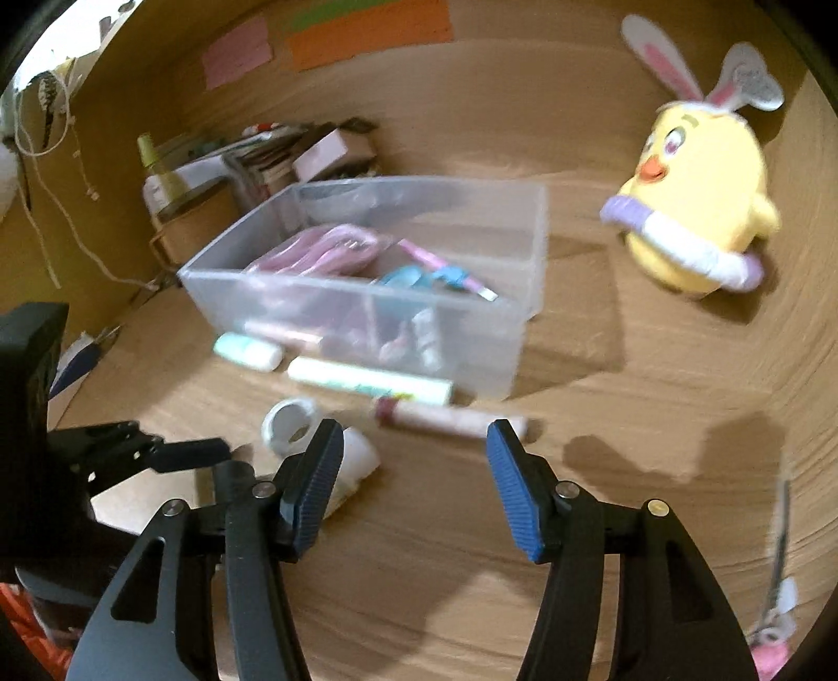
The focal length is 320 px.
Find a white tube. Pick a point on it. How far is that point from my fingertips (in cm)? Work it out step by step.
Where the fingertips would meet: at (416, 436), depth: about 12.9 cm
White tube: at (461, 421), depth: about 16.5 cm
Ahead = object depth - fingertip depth = 16.5 - 12.9 = 3.6 cm
Right of the fingertips: about 2.4 cm
Down from the fingertips: about 0.2 cm
Total distance = sqrt(ahead^2 + right^2 + down^2) = sqrt(3.6^2 + 2.4^2 + 0.2^2) = 4.3 cm
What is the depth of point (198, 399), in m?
0.217
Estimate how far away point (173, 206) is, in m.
0.253
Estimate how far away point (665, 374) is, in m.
0.173
